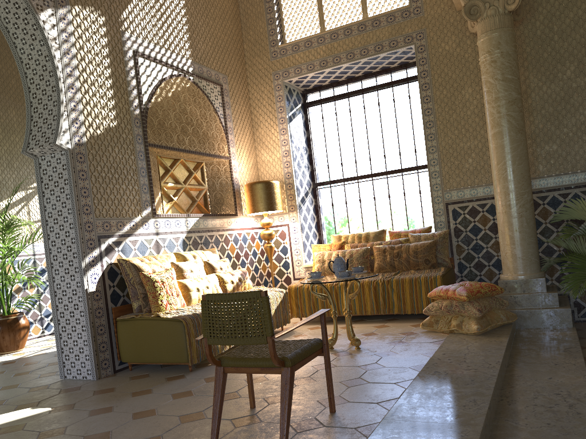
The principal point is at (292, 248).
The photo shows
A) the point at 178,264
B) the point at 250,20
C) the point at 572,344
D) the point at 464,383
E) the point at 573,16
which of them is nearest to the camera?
the point at 464,383

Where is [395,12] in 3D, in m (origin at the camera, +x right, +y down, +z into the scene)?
(1.95, -4.47, 9.64)

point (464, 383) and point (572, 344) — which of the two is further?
point (572, 344)

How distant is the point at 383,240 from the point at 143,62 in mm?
5348

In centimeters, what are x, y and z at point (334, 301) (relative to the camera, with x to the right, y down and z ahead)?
(75, 97, 911)

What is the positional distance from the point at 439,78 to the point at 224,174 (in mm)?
4483

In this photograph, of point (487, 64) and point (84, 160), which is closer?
point (84, 160)

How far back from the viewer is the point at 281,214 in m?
11.0

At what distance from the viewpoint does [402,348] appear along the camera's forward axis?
21.7 feet

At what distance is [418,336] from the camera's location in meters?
7.20

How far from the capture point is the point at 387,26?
9726 mm

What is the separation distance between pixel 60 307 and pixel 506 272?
6.83m

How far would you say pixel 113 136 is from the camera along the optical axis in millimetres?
7475

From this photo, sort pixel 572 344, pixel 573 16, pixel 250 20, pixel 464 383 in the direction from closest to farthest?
pixel 464 383, pixel 572 344, pixel 573 16, pixel 250 20

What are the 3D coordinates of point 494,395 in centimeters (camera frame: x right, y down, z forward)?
(186, 136, 467)

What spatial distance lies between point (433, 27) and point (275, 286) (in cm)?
603

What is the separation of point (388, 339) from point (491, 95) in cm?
429

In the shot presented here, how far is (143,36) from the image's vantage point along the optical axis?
8.27m

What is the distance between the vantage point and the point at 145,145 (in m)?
8.05

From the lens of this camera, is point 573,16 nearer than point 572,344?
No

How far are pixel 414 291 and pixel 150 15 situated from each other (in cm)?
641

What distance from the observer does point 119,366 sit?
716 centimetres

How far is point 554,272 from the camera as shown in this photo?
872cm
